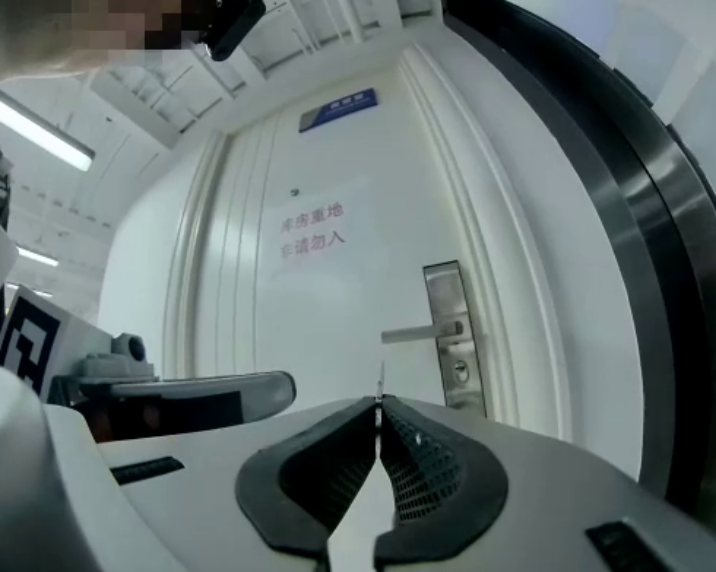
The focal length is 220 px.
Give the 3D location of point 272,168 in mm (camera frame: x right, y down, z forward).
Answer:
(-243, -330, 564)

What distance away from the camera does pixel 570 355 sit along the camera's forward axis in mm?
242

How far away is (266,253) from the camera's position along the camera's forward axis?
0.51m

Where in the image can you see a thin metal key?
(380, 381)

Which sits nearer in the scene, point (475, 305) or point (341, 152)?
point (475, 305)

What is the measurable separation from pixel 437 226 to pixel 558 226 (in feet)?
0.70

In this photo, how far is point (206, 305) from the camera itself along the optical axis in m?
0.55

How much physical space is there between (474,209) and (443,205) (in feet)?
0.21

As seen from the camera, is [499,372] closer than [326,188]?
Yes

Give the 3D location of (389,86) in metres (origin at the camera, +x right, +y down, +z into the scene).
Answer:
(0.082, -0.573, 0.504)

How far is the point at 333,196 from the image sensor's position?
47.8 centimetres

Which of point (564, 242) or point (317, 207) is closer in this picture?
point (564, 242)

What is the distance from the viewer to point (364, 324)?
1.317ft

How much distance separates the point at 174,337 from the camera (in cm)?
52.4

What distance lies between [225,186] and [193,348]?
0.50 m

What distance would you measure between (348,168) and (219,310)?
0.47 meters

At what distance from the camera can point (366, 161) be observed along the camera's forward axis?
47.2 centimetres

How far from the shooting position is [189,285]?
21.86 inches
